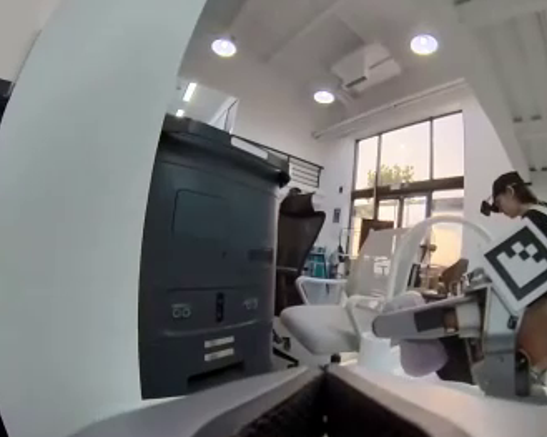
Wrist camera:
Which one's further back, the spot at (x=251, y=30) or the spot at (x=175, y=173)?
The spot at (x=251, y=30)
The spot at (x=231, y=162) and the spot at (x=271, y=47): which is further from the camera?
The spot at (x=271, y=47)
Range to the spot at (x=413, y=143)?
Approximately 4.92 meters
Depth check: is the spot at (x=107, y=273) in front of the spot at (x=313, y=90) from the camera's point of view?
Yes
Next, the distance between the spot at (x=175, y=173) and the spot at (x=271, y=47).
Approximately 5.52 meters
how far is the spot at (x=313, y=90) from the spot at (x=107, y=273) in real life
Approximately 6.38 meters
